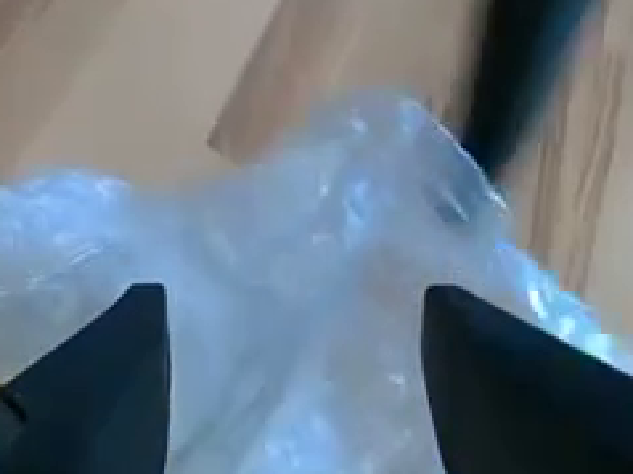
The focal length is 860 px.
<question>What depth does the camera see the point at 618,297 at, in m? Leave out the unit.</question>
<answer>0.316</answer>
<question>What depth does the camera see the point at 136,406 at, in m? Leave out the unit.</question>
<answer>0.080</answer>
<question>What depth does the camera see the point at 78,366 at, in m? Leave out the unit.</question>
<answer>0.078</answer>
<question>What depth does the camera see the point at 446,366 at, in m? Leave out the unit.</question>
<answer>0.099</answer>
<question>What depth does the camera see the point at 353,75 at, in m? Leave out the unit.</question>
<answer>0.314</answer>
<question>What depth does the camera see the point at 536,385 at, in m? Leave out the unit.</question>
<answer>0.080</answer>
